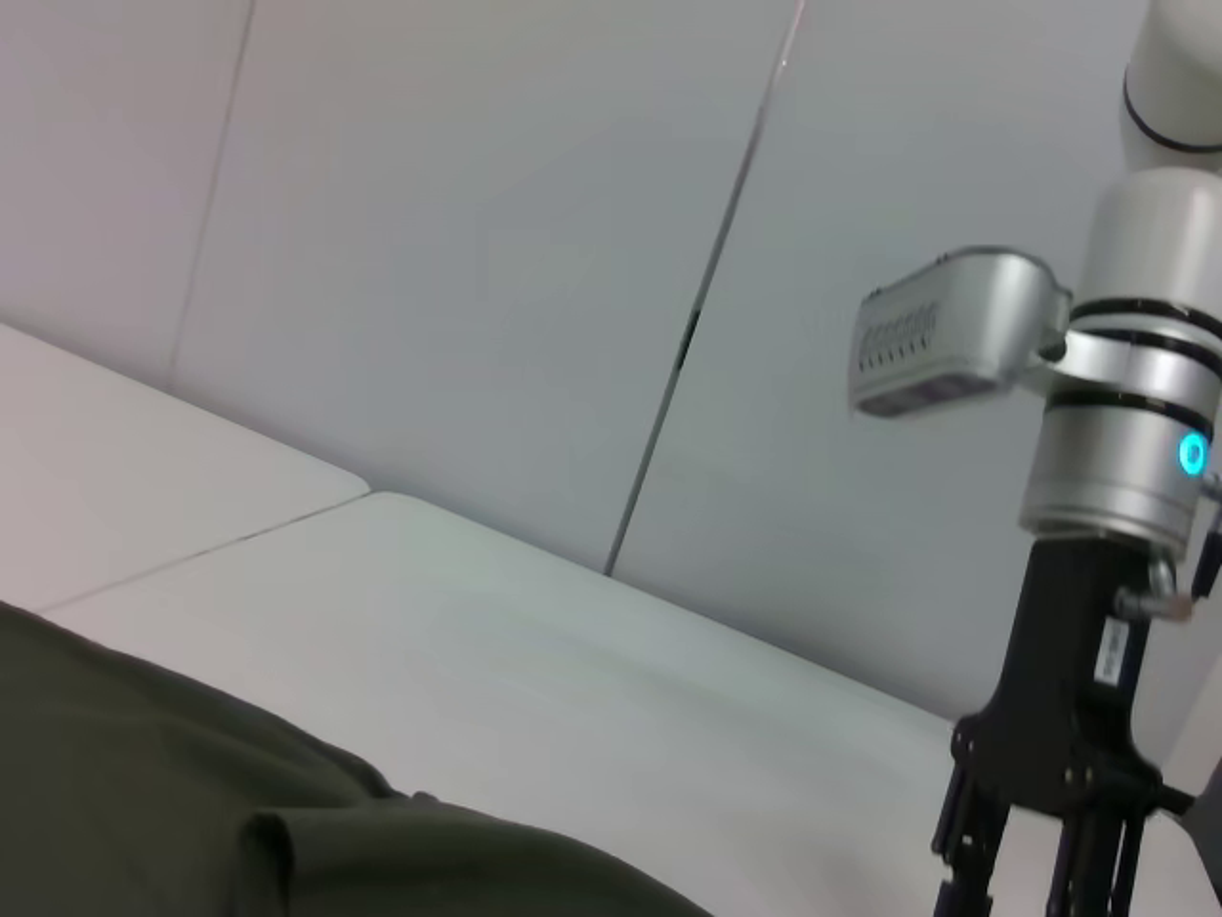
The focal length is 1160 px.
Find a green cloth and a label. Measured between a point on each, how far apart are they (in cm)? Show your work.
Green cloth: at (159, 797), depth ≈ 43.0 cm
Label: at (1110, 663), depth ≈ 37.8 cm
Difference in the image plane ≈ 33.0 cm
Depth difference = 43.0 - 37.8 = 5.2 cm
Straight-line distance = √(difference in the image plane² + depth difference²) = √(33.0² + 5.2²) = 33.4 cm
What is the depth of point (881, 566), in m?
0.784
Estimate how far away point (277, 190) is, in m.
0.860
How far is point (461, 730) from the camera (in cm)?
55.6
